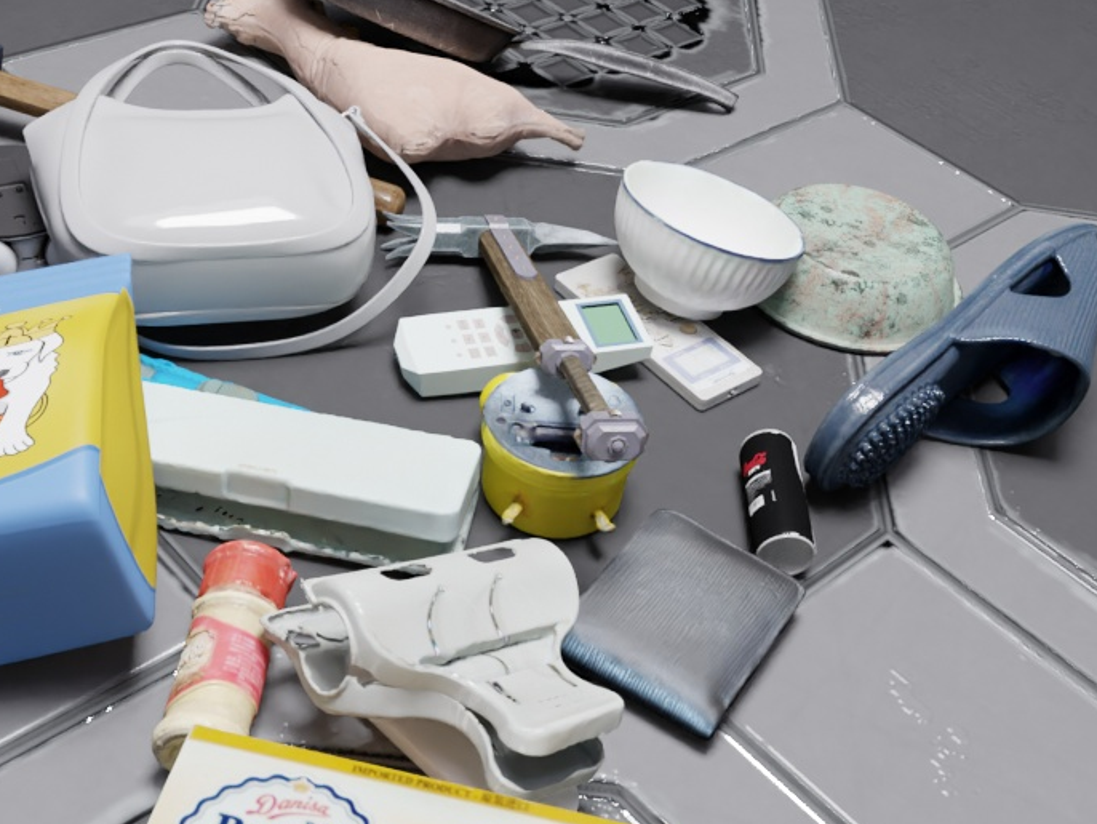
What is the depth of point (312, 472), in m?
0.697
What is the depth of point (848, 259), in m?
0.926
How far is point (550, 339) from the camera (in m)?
0.775
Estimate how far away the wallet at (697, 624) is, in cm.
70.7
